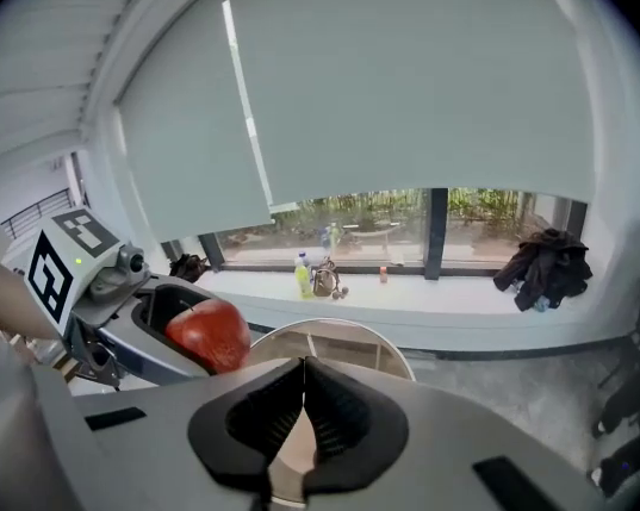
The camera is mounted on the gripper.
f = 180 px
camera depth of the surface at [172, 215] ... 145.8 cm
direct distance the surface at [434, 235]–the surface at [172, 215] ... 217.5 cm
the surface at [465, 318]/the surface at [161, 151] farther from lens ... the surface at [161, 151]
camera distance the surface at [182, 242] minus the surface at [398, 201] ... 102.8 cm
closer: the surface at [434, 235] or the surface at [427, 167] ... the surface at [427, 167]
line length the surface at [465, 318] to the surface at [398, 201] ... 73.5 cm
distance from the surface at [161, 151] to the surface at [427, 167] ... 201.8 cm
